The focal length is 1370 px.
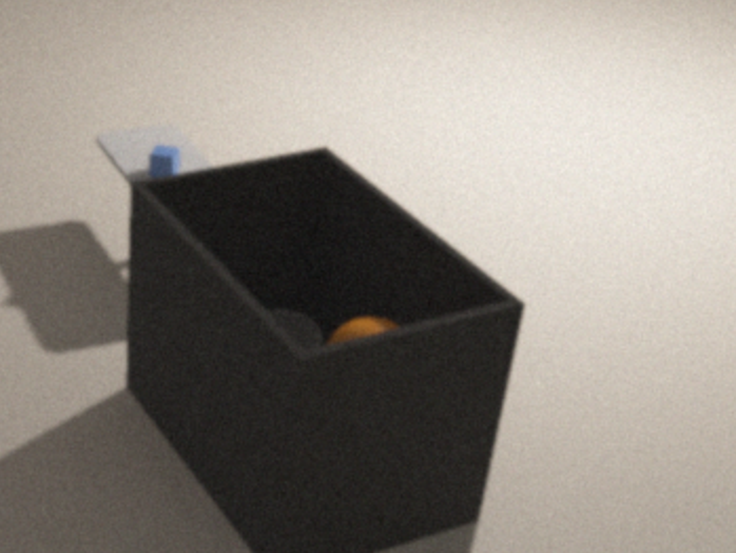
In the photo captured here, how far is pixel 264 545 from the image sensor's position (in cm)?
110.2

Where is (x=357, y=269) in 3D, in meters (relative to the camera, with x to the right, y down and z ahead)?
(-0.010, -0.006, 1.276)

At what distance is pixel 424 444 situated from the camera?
1109mm

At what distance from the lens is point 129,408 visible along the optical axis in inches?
50.32

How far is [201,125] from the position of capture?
1838 mm

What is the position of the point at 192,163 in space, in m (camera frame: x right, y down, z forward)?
(-0.190, -0.124, 1.502)

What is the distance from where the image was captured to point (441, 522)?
117.2 cm

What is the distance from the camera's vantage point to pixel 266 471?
3.517ft

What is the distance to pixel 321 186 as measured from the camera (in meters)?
1.303

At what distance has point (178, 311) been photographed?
3.809 feet

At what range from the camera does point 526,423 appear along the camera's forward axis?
1.334 metres

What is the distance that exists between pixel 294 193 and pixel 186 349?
0.689 ft

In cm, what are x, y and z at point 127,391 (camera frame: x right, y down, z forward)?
(-22.9, 11.0, 130.1)
